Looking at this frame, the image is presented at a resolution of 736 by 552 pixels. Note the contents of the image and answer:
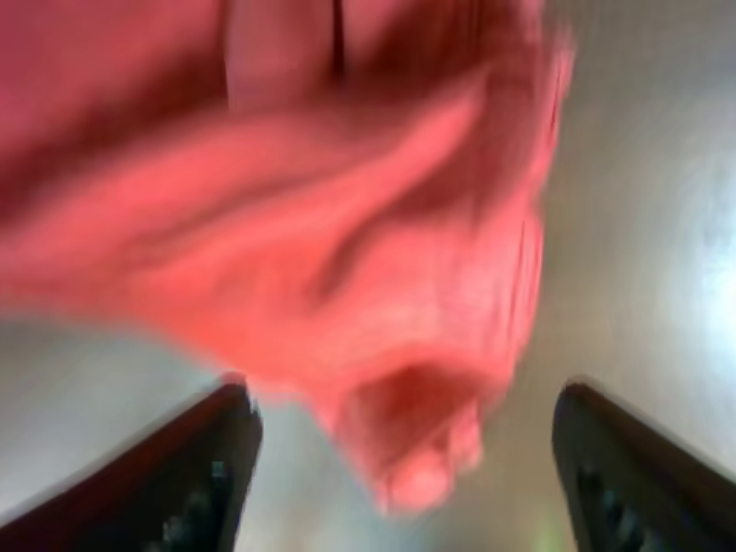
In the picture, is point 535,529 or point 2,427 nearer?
point 535,529

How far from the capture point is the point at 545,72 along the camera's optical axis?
163mm

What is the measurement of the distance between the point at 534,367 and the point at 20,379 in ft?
1.16

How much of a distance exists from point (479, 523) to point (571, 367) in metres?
0.14

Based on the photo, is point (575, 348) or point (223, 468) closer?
point (223, 468)

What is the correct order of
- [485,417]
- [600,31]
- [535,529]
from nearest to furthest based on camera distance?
[600,31]
[485,417]
[535,529]

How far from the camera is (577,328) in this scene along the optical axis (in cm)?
21.4

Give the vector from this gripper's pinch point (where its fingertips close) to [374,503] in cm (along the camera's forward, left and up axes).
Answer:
(23.4, 0.2, -11.6)

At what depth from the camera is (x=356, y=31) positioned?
177mm

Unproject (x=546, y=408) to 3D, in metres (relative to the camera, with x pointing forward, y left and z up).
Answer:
(0.243, -0.090, -0.066)

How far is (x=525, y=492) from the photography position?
0.28m

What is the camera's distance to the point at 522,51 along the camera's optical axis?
163 mm

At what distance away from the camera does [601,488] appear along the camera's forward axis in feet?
0.27

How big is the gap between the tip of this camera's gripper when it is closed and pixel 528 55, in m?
0.14

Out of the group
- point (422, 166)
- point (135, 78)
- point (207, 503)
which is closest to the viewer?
point (207, 503)

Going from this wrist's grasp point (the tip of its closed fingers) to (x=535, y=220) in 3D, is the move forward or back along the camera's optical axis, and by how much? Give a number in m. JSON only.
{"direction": "forward", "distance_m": 0.098}

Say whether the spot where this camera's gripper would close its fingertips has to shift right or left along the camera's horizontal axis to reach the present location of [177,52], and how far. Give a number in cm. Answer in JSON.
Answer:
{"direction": "left", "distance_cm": 8.2}

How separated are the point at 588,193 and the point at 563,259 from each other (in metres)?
0.03

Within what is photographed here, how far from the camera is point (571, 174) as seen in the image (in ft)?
0.59

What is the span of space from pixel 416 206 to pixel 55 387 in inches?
12.20

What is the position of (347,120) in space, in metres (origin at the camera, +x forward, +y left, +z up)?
(0.188, 0.007, 0.059)

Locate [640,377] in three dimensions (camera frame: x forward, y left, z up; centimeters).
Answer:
(21.8, -12.4, -4.7)

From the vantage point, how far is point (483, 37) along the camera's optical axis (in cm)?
16.6

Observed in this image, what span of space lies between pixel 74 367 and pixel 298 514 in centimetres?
18.3

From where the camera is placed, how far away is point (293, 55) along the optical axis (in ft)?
0.61

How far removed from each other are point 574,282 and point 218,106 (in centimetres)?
16.3
